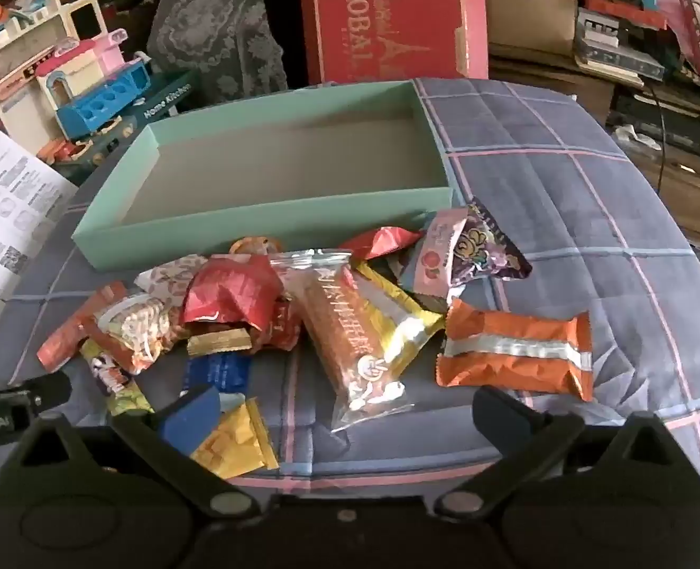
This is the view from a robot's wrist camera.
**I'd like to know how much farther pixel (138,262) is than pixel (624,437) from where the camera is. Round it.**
12 inches farther.

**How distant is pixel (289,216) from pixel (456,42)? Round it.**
The distance is about 21 inches.

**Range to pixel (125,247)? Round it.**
Roughly 14 inches from the viewpoint.

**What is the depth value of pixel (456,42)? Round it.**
I'd say 23 inches.

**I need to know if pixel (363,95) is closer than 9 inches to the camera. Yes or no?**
No

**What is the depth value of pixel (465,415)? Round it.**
Approximately 10 inches.

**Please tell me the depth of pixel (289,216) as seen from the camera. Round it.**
It's 13 inches away.

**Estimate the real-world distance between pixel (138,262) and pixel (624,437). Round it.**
~16 inches

